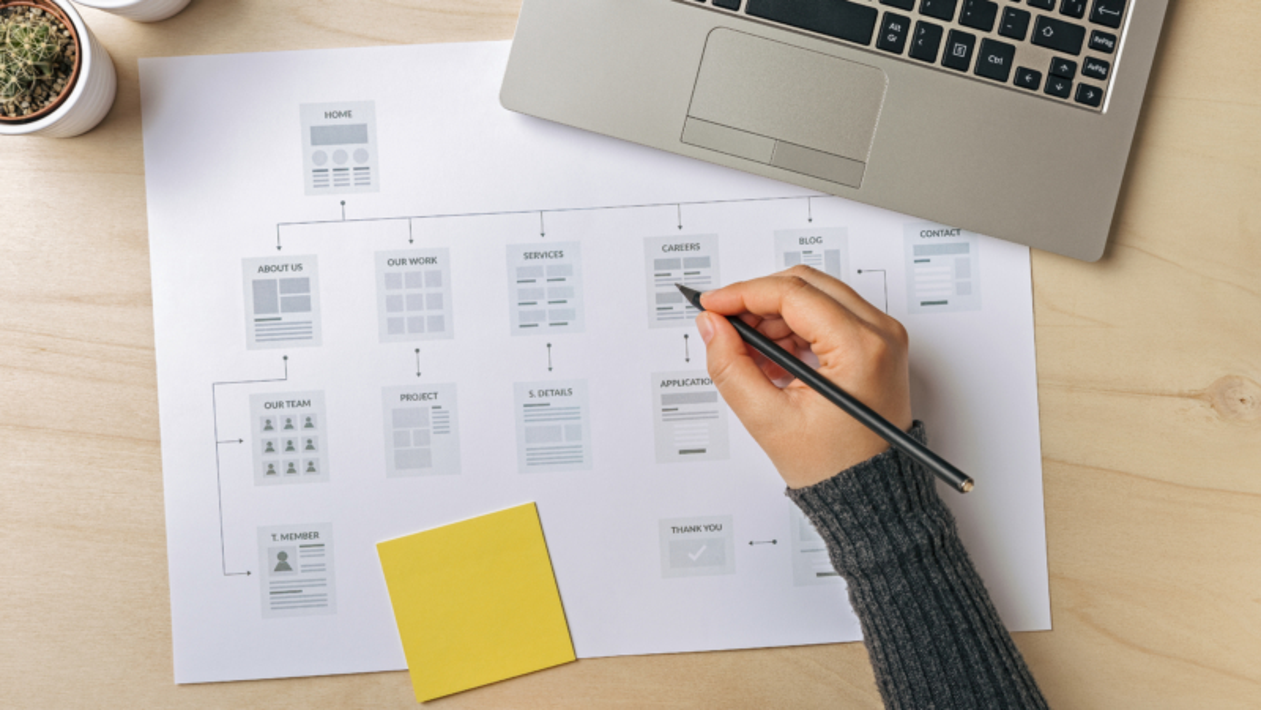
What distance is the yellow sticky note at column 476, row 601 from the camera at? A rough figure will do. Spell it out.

Four hundred forty-two millimetres.

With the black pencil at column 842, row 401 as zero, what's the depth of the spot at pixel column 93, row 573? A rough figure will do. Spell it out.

Sixty-five millimetres.

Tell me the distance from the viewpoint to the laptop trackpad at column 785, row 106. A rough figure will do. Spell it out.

Four hundred eighteen millimetres.

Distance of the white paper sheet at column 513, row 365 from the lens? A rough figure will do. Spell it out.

Four hundred forty-eight millimetres.

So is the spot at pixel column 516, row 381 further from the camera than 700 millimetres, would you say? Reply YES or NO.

NO.

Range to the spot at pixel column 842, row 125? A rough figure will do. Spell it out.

Four hundred nineteen millimetres.

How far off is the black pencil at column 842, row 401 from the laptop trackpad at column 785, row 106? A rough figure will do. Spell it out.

One hundred forty millimetres.

